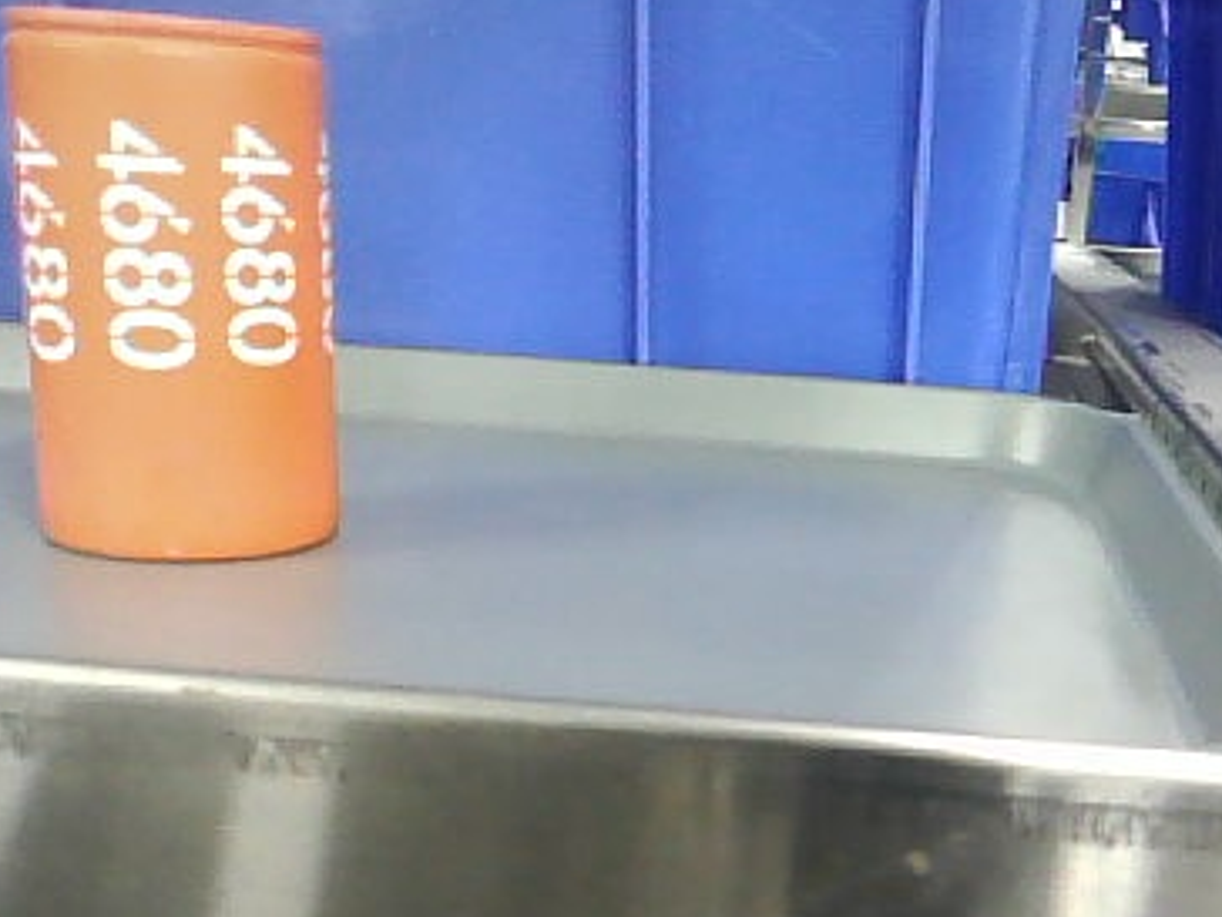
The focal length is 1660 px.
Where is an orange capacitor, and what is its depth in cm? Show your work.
Pixel: (166, 280)
Edge pixels: (162, 17), (190, 560)
Apparent span = sqrt((190 - 162)**2 + (560 - 17)**2) = 544 px
Actual span ~ 8.2 cm
Distance from the camera = focal length * actual span / apparent span = 1660 * 8.2 / 544 = 25.0 cm
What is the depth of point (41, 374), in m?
0.263
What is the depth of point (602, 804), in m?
0.163
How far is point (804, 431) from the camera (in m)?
0.402
